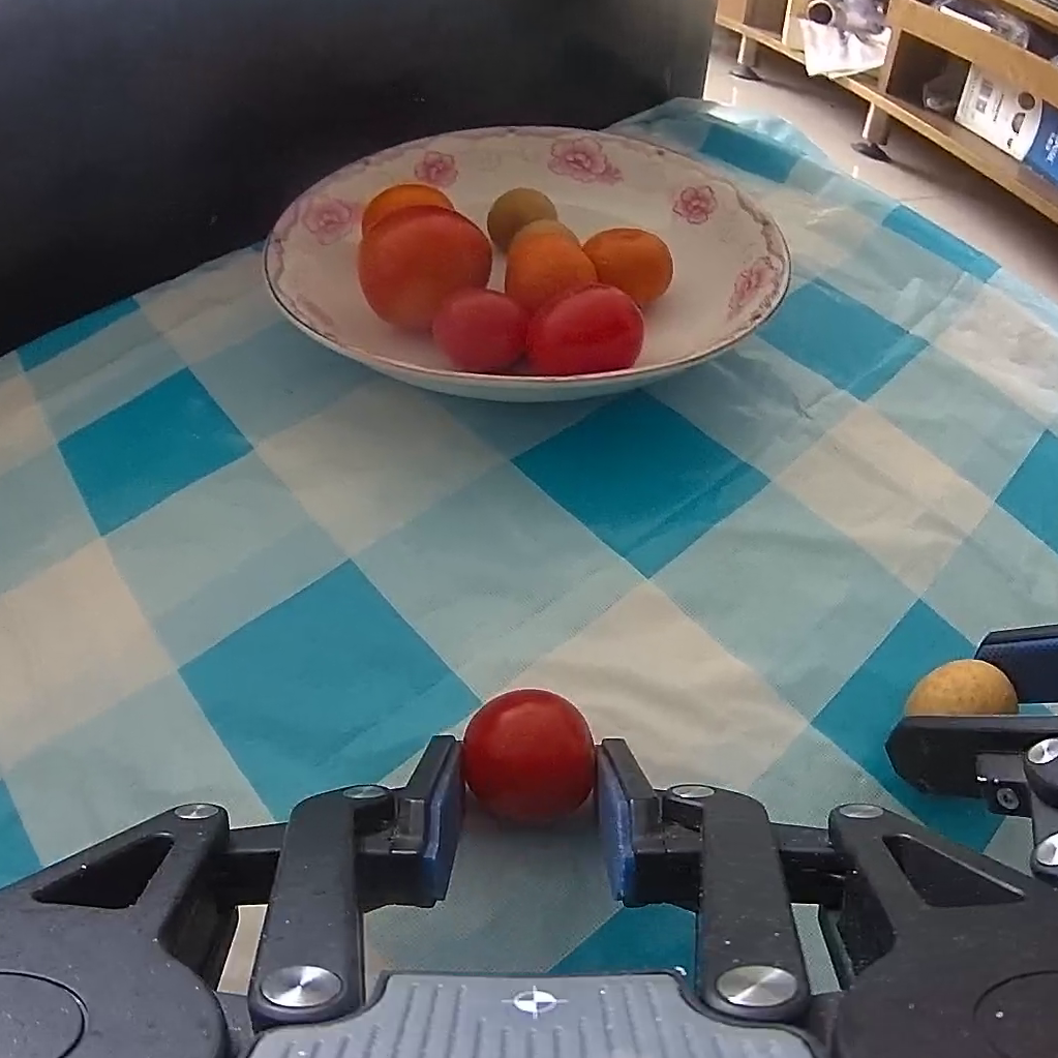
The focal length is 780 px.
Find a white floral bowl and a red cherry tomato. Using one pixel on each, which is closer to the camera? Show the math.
White floral bowl: at (732, 223), depth ≈ 25.3 cm
Red cherry tomato: at (529, 755), depth ≈ 13.5 cm
Comparison: 13.5 < 25.3
Answer: red cherry tomato
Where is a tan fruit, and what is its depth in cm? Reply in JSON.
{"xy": [962, 690], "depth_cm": 14.6}
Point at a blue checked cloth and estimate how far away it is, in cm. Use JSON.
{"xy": [142, 543], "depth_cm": 19.3}
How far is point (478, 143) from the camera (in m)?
0.28
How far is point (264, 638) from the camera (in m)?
0.18
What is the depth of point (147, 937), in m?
0.07
